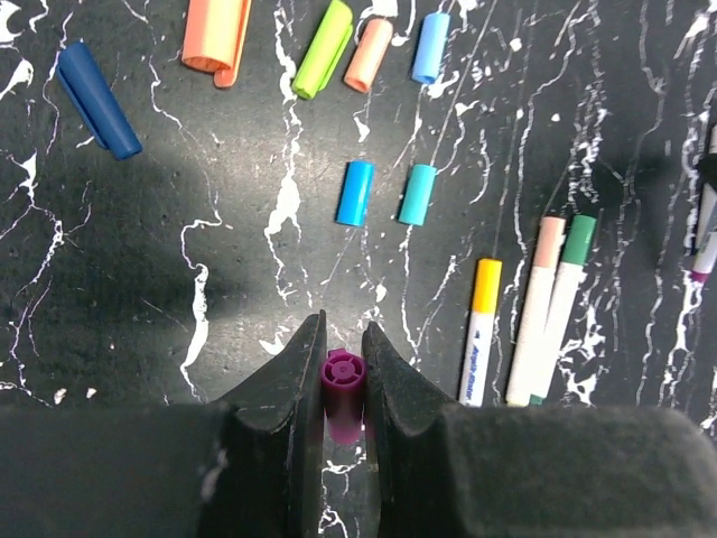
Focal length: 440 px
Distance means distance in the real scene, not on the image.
Query: Determine the distance from the point at (238, 66) to the point at (441, 64). Use a full sentence.
Result: The point at (441, 64) lies at a distance from the point at (238, 66) of about 105 millimeters.
Query: Determine the distance from the point at (335, 425) to the point at (173, 111). Use a full sentence.
Result: The point at (173, 111) lies at a distance from the point at (335, 425) of about 143 millimeters.
Query: Determine the distance from the point at (651, 146) to the point at (697, 107). Use a full sentence.
Result: The point at (697, 107) lies at a distance from the point at (651, 146) of about 49 millimeters.
